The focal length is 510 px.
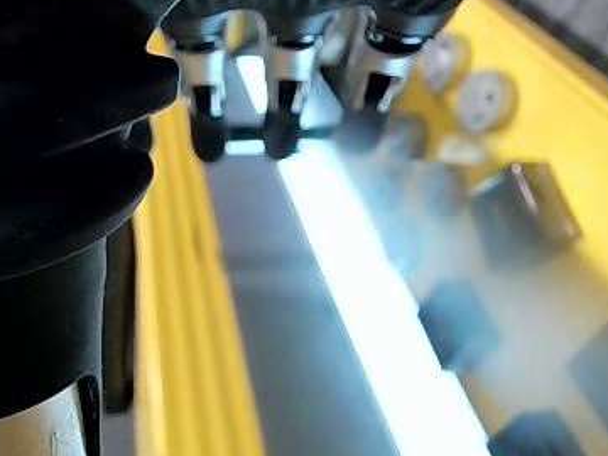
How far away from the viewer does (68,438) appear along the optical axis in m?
0.079

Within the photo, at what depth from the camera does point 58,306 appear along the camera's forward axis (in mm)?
66

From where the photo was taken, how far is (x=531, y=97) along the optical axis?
0.687m

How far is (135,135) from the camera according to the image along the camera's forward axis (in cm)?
7.8

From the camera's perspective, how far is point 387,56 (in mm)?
149

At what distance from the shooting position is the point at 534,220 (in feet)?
2.257

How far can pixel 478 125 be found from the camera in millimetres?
766

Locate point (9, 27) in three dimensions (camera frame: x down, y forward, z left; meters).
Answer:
(-0.020, 0.048, 0.030)

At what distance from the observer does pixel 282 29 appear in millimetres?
142

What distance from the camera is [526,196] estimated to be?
0.697 metres
